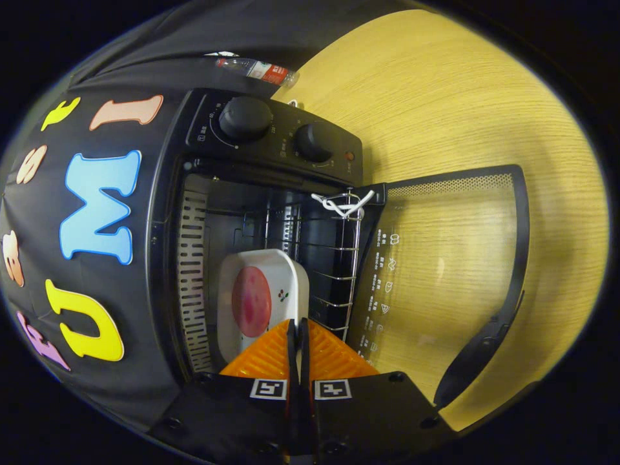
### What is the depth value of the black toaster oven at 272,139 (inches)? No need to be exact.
About 6 inches.

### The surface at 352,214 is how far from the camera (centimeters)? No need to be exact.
Estimated at 16 centimeters.

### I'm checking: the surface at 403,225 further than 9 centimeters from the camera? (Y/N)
Y

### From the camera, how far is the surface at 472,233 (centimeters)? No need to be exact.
I'd say 13 centimeters.

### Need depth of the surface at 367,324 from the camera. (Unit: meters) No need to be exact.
About 0.19 meters.

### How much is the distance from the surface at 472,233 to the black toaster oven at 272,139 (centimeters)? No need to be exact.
Roughly 18 centimeters.

